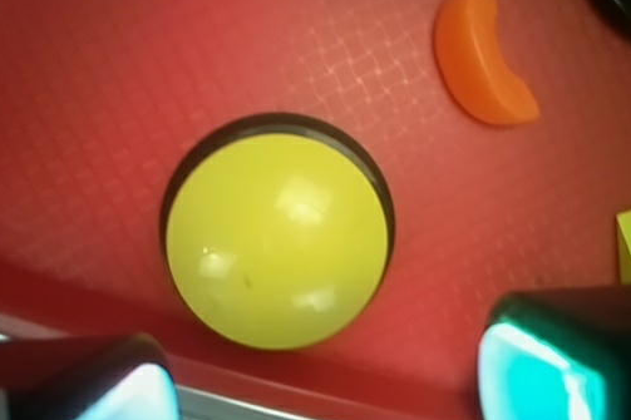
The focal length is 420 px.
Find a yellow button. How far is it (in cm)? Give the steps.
Location: (280, 230)
Edges: (199, 317), (354, 163)
Size in pixels = sqrt((354 - 199)^2 + (317 - 163)^2) = 218 px
Physical size: about 6.9 cm
Depth = focal length * physical size / size in pixels = 420 * 6.9 / 218 = 13.3 cm
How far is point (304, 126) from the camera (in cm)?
13.7
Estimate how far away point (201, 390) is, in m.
0.155
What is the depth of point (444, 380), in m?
0.177
